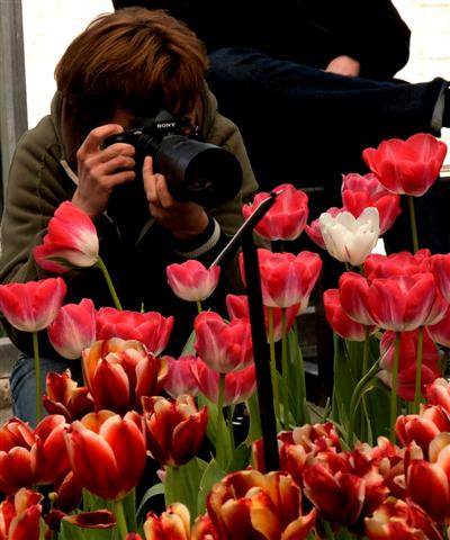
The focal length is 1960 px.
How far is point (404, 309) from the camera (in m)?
1.82
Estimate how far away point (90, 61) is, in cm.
324.2
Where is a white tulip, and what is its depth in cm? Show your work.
Pixel: (350, 235)
Opposite edges: (323, 239), (379, 231)
Apparent size = sqrt((379 - 323)^2 + (239 - 231)^2) = 57 px
Real size: about 6.1 cm
Depth = focal length * real size / apparent size = 1960 * 6.1 / 57 = 209.8 cm
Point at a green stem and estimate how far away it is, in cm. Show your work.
Pixel: (285, 371)
Opposite edges: (282, 308), (286, 429)
Apparent size = sqrt((286 - 282)^2 + (429 - 308)^2) = 121 px
Real size: about 12.9 cm
Depth = focal length * real size / apparent size = 1960 * 12.9 / 121 = 209.0 cm
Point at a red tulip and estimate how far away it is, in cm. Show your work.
Pixel: (107, 452)
Opposite edges: (99, 413), (117, 500)
Apparent size = sqrt((117 - 99)^2 + (500 - 413)^2) = 89 px
Real size: about 7.2 cm
Depth = focal length * real size / apparent size = 1960 * 7.2 / 89 = 158.6 cm
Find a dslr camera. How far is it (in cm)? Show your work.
Pixel: (183, 160)
Opposite edges: (126, 129), (236, 192)
Apparent size = sqrt((236 - 126)^2 + (192 - 129)^2) = 127 px
Real size: about 15.7 cm
Depth = focal length * real size / apparent size = 1960 * 15.7 / 127 = 242.3 cm
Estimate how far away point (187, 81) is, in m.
3.21
